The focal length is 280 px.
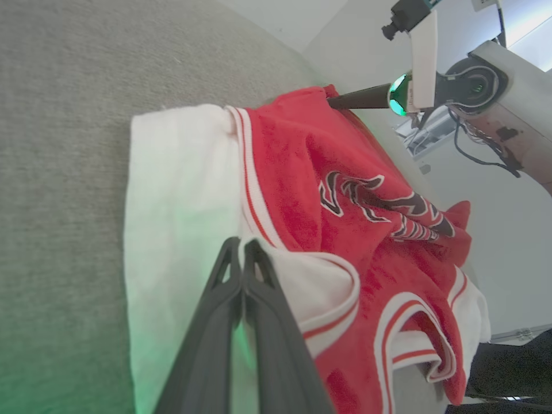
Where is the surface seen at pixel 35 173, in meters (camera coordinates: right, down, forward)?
(-0.079, -0.011, 0.084)

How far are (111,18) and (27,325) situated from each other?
15.4 cm

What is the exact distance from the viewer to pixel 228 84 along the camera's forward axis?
0.193 metres

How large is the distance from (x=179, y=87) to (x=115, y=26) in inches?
1.74

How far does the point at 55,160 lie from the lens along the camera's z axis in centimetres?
9.1

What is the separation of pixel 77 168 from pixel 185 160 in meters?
0.040

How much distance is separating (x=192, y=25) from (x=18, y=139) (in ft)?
0.532

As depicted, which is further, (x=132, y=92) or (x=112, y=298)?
(x=132, y=92)

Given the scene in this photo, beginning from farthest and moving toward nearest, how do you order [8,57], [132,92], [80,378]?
1. [132,92]
2. [8,57]
3. [80,378]

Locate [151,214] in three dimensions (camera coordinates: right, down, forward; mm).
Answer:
(-46, 3, 101)

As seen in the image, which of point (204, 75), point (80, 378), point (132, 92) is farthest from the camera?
point (204, 75)

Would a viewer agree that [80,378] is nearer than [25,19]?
Yes

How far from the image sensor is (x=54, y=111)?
9.8 centimetres

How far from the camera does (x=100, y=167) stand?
0.101m

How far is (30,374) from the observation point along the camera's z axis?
0.209ft

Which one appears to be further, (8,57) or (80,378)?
(8,57)

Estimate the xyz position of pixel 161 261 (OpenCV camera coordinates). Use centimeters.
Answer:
(-4.1, 2.0, 9.7)

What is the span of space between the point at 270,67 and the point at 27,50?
0.203m

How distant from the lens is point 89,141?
0.336 feet

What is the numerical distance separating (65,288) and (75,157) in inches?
1.89

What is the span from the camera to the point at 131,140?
0.110 m

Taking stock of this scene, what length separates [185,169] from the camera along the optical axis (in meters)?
0.115

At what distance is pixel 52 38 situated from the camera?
11.1 centimetres
